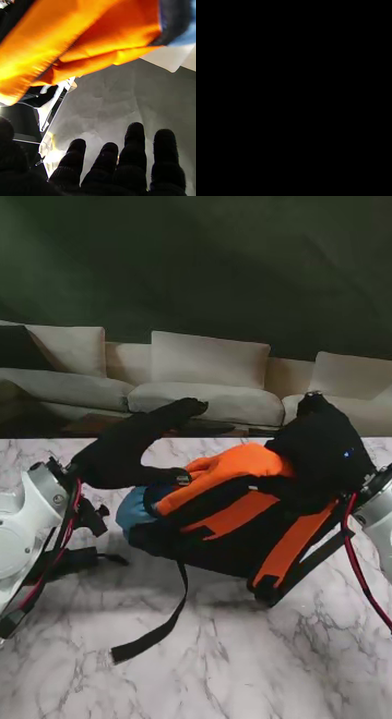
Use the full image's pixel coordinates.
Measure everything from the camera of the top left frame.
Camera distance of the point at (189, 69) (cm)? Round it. 63cm
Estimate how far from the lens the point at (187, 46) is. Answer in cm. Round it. 67cm
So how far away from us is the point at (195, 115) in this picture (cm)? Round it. 55cm
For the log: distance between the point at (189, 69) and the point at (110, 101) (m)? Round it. 0.39m
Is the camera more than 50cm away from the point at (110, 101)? yes
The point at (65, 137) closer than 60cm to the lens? no
